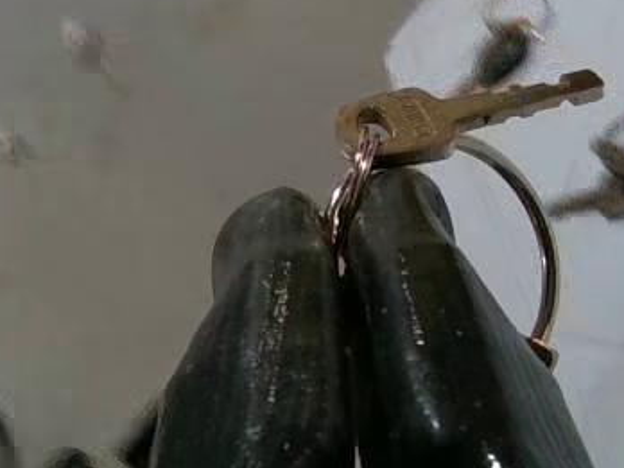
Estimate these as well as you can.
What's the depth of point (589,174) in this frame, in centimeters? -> About 27.8 cm.
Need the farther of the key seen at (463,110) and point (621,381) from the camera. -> Point (621,381), it's more distant.
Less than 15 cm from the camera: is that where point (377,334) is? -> Yes.
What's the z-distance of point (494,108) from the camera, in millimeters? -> It's 110 mm away.
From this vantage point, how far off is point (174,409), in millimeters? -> Somewhere near 65 mm.
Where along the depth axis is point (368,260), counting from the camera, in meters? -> I'd estimate 0.079 m.
